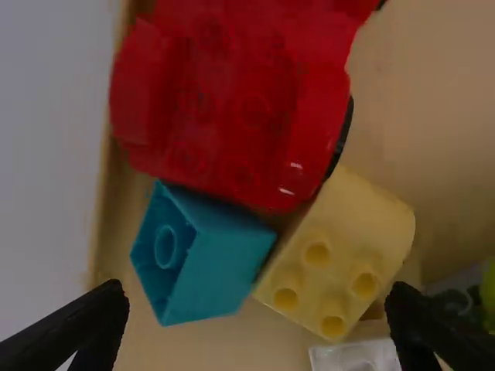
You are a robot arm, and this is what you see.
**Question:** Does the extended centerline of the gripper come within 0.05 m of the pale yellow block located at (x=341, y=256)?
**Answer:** yes

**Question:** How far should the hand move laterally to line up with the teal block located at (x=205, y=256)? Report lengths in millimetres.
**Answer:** left by 14 mm

